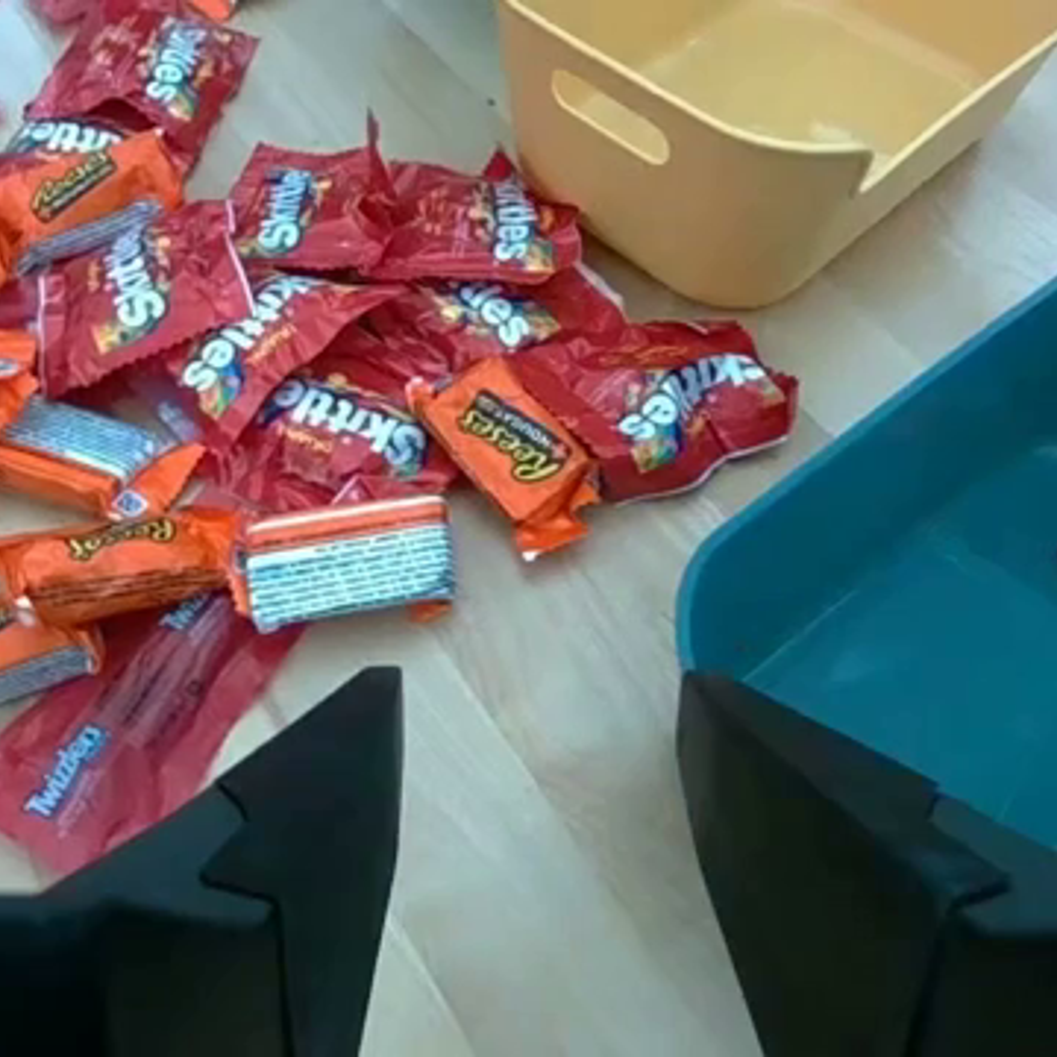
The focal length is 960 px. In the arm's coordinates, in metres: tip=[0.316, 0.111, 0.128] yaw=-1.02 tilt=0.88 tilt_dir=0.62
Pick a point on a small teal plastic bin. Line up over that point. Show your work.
Small teal plastic bin: pixel (885, 603)
Spot straight below the gripper: (545, 897)
Offset right in the picture ≈ 0.099 m
Offset up in the picture ≈ 0.079 m
Picture right, in the arm's axes = (cos(yaw), sin(yaw)) = (cos(-1.02), sin(-1.02)) = (0.523, -0.852)
Picture up, in the arm's axes = (-sin(yaw), cos(yaw)) = (0.852, 0.523)
Move = offset right × picture right + offset up × picture up = 0.099 × (0.523, -0.852) + 0.079 × (0.852, 0.523) = (0.119, -0.043) m
Goal = tip + move = (0.316, 0.111) + (0.119, -0.043) = (0.435, 0.068) m
Length of the move = √(0.119² + (-0.043)²) = 0.127 m
Lined up before moving (within 0.02 m)? 0.127 ≥ 0.02, so no
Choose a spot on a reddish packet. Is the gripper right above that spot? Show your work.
Reddish packet: pixel (89, 767)
Spot straight below the gripper: (545, 897)
Offset right in the picture ≈ -0.113 m
Offset up in the picture ≈ 0.030 m
Picture right, in the arm's axes = (cos(yaw), sin(yaw)) = (cos(-1.02), sin(-1.02)) = (0.523, -0.852)
Picture up, in the arm's axes = (-sin(yaw), cos(yaw)) = (0.852, 0.523)
Move = offset right × picture right + offset up × picture up = -0.113 × (0.523, -0.852) + 0.030 × (0.852, 0.523) = (-0.034, 0.112) m
Goal = tip + move = (0.316, 0.111) + (-0.034, 0.112) = (0.282, 0.223) m
Length of the move = √((-0.034)² + 0.112²) = 0.117 m
Lined up (within 0.02 m)? 0.117 ≥ 0.02, so no
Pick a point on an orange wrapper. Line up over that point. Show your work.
Orange wrapper: pixel (515, 450)
Spot straight below the gripper: (545, 897)
Offset right in the picture ≈ -0.003 m
Offset up in the picture ≈ 0.121 m
Picture right, in the arm's axes = (cos(yaw), sin(yaw)) = (cos(-1.02), sin(-1.02)) = (0.523, -0.852)
Picture up, in the arm's axes = (-sin(yaw), cos(yaw)) = (0.852, 0.523)
Move = offset right × picture right + offset up × picture up = -0.003 × (0.523, -0.852) + 0.121 × (0.852, 0.523) = (0.102, 0.066) m
Goal = tip + move = (0.316, 0.111) + (0.102, 0.066) = (0.418, 0.177) m
Length of the move = √(0.102² + 0.066²) = 0.121 m
Lined up before moving (within 0.02 m)? 0.121 ≥ 0.02, so no
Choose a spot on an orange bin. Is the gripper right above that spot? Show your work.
Orange bin: pixel (808, 118)
Spot straight below the gripper: (545, 897)
Offset right in the picture ≈ 0.116 m
Offset up in the picture ≈ 0.292 m
Picture right, in the arm's axes = (cos(yaw), sin(yaw)) = (cos(-1.02), sin(-1.02)) = (0.523, -0.852)
Picture up, in the arm's axes = (-sin(yaw), cos(yaw)) = (0.852, 0.523)
Move = offset right × picture right + offset up × picture up = 0.116 × (0.523, -0.852) + 0.292 × (0.852, 0.523) = (0.309, 0.054) m
Goal = tip + move = (0.316, 0.111) + (0.309, 0.054) = (0.625, 0.165) m
Length of the move = √(0.309² + 0.054²) = 0.314 m
Lined up (within 0.02 m)? 0.314 ≥ 0.02, so no
